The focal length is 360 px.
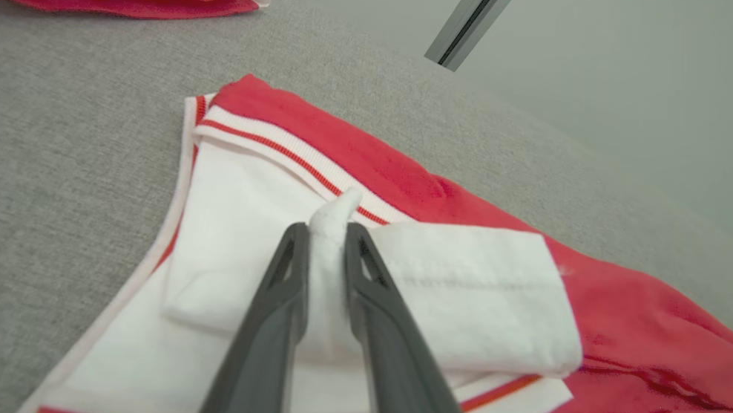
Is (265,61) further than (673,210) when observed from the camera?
No

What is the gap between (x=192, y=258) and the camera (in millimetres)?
110

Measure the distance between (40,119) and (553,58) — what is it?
0.738 meters

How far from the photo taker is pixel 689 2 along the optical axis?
1.894 feet

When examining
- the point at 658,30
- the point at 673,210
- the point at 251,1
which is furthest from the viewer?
the point at 658,30

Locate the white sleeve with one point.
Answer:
(455, 281)

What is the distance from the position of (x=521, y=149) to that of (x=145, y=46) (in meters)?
0.260

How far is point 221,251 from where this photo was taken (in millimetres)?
114

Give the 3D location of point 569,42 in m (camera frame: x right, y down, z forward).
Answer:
(0.344, -0.278, 0.638)

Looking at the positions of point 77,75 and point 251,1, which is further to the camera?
point 251,1

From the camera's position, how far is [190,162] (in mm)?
135

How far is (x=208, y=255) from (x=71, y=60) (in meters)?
0.109

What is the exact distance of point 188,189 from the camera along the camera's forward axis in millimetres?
123

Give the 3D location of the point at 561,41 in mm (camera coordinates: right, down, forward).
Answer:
(331, -280, 640)

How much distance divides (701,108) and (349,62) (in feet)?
2.567

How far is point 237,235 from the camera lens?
0.388 ft

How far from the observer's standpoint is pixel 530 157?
289mm

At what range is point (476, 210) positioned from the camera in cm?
17.6
